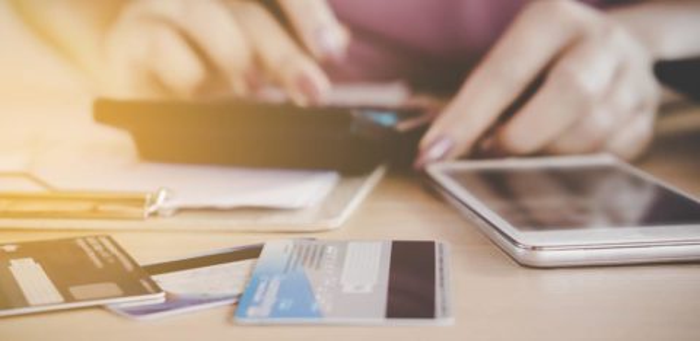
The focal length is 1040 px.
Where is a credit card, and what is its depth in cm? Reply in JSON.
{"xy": [349, 283], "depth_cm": 28.4}
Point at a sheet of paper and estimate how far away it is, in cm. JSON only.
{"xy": [180, 179], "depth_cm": 37.4}
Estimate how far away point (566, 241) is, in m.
0.297
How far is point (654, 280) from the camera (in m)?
0.287
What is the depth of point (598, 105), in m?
0.404
